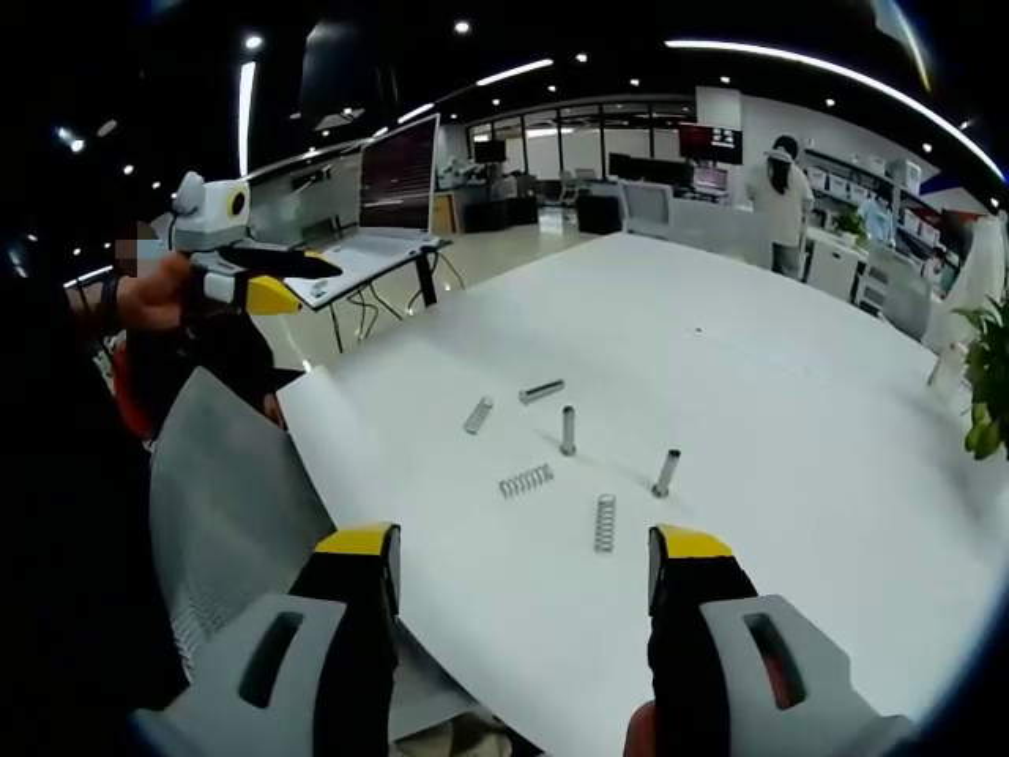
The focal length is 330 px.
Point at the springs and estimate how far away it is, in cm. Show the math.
Pixel: (525, 480)
Edge pixels: (499, 491), (552, 471)
Size in the image = sqrt((552 - 499)^2 + (491 - 471)^2) = 57 px
Actual size: about 5.6 cm
Distance from the camera = focal length * actual size / size in the image = 330 * 5.6 / 57 = 32.4 cm
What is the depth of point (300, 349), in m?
2.35
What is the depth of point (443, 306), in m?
0.68
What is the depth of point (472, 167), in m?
4.59
